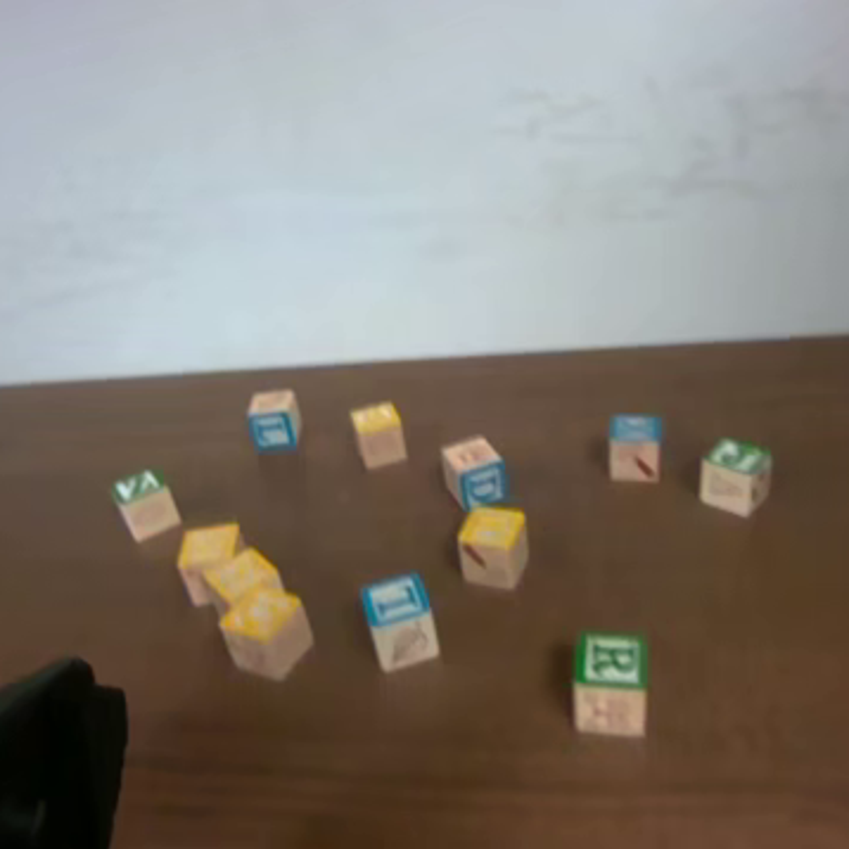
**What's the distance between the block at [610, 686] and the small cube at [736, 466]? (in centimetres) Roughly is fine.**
roughly 18 centimetres

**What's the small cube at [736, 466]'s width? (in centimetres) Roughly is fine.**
roughly 4 centimetres

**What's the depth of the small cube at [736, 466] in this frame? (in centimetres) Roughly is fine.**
roughly 45 centimetres

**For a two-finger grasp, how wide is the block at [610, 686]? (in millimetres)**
roughly 30 millimetres

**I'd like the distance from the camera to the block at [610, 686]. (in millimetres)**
roughly 325 millimetres

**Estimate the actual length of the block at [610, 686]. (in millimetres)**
roughly 43 millimetres

